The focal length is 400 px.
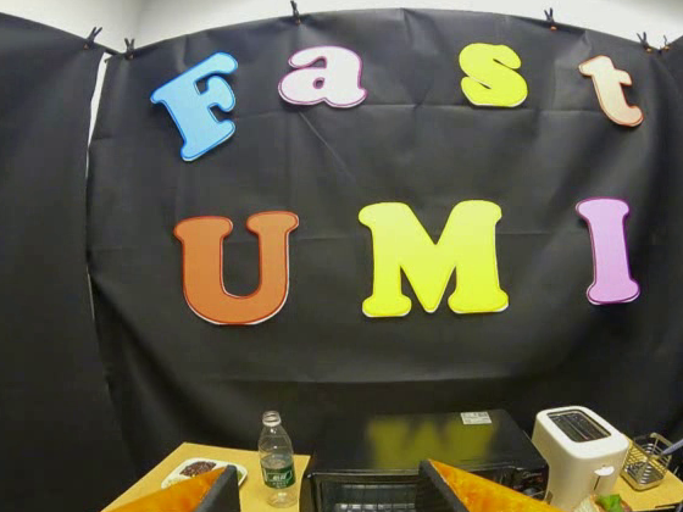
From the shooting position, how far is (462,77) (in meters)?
0.876

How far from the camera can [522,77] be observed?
86.6 centimetres

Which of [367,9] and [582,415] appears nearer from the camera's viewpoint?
[582,415]

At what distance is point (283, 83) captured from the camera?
90.9 centimetres

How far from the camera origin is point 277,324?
836 mm

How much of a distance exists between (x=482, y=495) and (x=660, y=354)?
0.996m

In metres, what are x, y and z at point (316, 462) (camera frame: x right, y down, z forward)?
(-0.030, 0.291, 0.422)

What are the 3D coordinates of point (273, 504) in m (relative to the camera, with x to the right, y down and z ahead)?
(-0.114, 0.472, 0.525)

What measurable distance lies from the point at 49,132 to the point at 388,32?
0.908 metres

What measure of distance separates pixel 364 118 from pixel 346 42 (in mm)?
284

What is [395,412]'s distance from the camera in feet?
2.534

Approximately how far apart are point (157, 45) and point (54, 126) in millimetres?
451

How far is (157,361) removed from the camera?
2.728ft

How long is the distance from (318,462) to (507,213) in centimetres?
71.1

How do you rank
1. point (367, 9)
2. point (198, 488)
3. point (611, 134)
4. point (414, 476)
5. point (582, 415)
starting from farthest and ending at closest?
point (367, 9), point (611, 134), point (582, 415), point (414, 476), point (198, 488)

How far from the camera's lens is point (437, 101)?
34.51 inches

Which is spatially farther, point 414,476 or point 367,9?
point 367,9

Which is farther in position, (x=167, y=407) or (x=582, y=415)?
(x=167, y=407)

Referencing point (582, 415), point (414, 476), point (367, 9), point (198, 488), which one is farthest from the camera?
point (367, 9)

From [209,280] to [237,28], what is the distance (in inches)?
32.65

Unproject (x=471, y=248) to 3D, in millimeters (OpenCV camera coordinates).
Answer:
(287, -25, 830)

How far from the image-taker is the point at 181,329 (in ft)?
2.748

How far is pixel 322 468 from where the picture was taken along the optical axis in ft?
1.330
